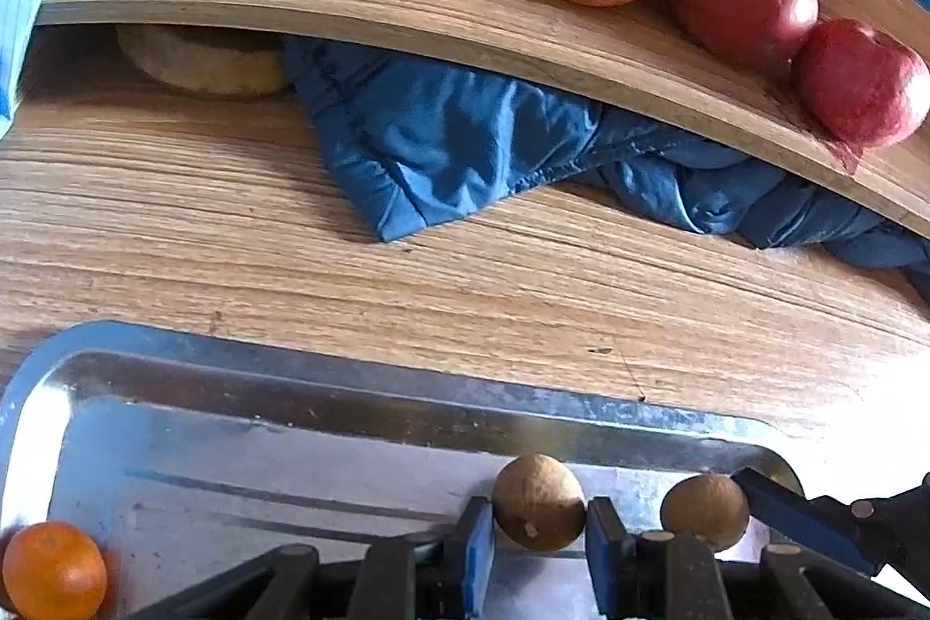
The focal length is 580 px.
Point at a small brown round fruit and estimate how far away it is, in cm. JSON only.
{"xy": [538, 495], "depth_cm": 14.8}
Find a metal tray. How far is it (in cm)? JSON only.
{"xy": [235, 369], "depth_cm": 15.7}
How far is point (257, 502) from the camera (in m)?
0.158
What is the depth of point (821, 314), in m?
0.279
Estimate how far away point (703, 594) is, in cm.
8.0
